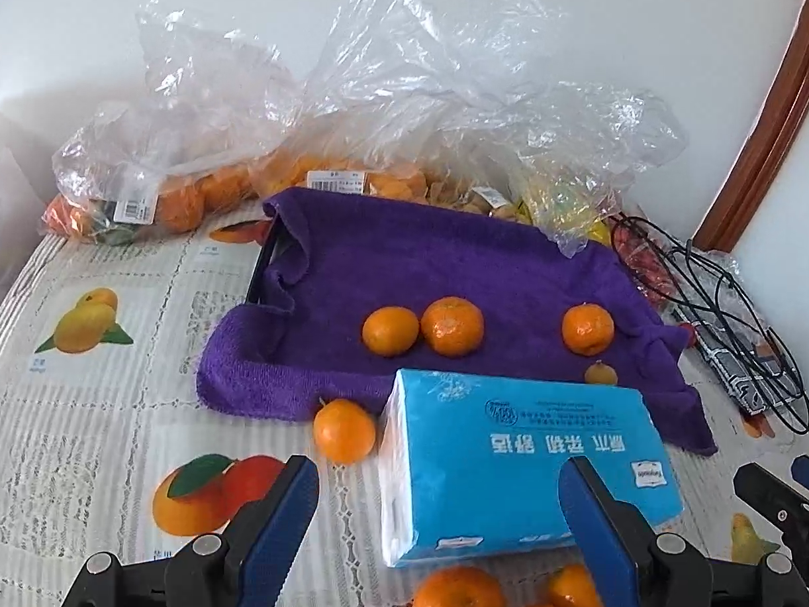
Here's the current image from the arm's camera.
Of the two, the loose mandarin at <345, 430> and the purple towel at <434, 268>, the one nearest the camera is the loose mandarin.
Comparing the blue tissue pack at <527, 466> and the small dull-yellow fruit at <601, 374>, the more distant object is the small dull-yellow fruit.
The width across the loose mandarin at <345, 430> works out to thirty-four millimetres.
